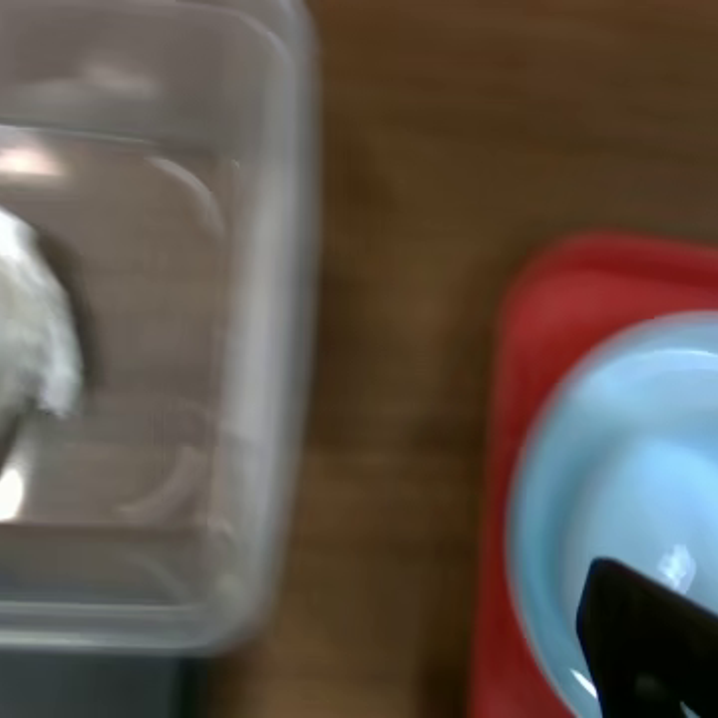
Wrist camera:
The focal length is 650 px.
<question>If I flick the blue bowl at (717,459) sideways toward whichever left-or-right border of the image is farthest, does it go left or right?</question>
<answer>left</answer>
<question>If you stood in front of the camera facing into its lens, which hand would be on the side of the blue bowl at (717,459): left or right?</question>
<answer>left</answer>
